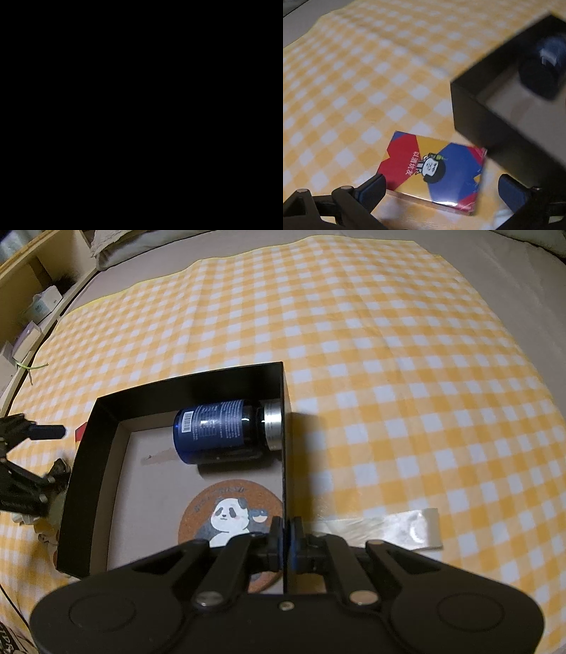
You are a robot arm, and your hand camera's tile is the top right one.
Could you estimate how far the colourful card box seen at (x=434, y=171) is from the camera?
about 15.8 cm

Calculate the distance from point (x=456, y=168) to the colourful card box seen at (x=434, y=171).
about 1.8 cm

Of point (x=363, y=120) and point (x=515, y=154), which lies nearer to the camera?
point (x=515, y=154)

If I'm looking through this camera, how far away is point (x=456, y=168)?
about 15.7 cm

How far into the scene is point (x=526, y=7), counting from the camera?
about 33.6 cm

